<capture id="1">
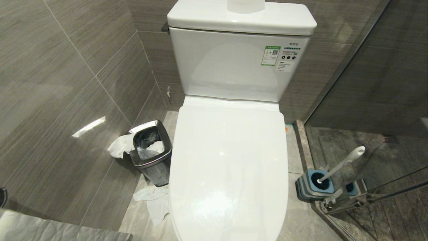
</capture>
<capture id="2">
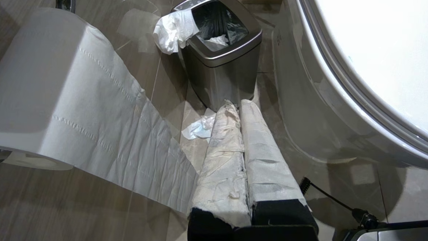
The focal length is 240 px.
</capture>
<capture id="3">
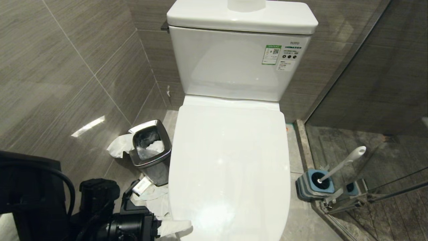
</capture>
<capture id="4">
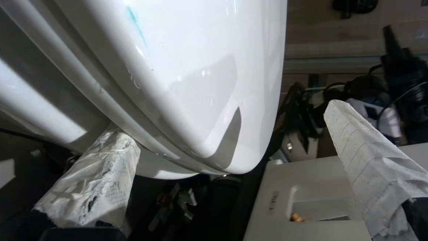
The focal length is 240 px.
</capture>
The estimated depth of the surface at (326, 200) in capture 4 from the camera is 32.4 centimeters.
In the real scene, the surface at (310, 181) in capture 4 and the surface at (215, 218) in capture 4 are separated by 17.7 centimeters, point to point.
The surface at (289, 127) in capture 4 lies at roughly 47.1 centimeters from the camera.
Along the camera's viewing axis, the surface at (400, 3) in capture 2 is 36.5 centimeters out.
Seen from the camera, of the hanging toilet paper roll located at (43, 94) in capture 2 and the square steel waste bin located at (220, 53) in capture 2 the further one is the square steel waste bin.
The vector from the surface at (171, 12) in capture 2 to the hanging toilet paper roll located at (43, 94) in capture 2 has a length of 54.4 centimeters.
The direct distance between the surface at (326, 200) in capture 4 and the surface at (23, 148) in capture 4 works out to 53.8 centimeters.
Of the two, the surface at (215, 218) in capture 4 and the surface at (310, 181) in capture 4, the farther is the surface at (215, 218) in capture 4.
